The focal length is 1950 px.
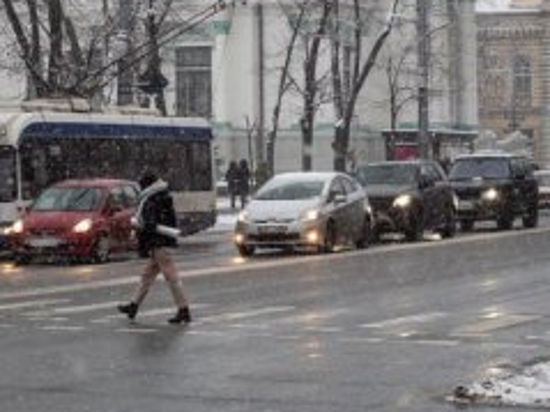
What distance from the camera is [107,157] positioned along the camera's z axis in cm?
4218

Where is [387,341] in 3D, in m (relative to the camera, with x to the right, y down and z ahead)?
(1.11, 1.34, 19.50)

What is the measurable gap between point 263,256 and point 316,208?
1.36 metres

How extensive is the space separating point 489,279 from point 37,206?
9909 mm

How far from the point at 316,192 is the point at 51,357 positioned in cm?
2078

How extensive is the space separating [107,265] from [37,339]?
15266 millimetres

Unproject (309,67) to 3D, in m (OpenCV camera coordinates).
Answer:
(1.20, -4.83, 68.41)

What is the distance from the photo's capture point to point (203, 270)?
32.1m

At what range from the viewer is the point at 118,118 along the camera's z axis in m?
42.9

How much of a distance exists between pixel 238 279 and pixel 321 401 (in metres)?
14.8

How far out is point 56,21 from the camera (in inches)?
1848

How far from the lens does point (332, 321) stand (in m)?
21.9

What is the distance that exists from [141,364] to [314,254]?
67.3 ft

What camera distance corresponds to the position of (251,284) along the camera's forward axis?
2822 cm

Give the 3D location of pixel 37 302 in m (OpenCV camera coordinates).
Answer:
(-2.99, 1.23, 24.58)

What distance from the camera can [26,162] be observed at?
38.8 metres

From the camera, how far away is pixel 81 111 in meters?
41.8

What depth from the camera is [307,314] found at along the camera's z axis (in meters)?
22.8
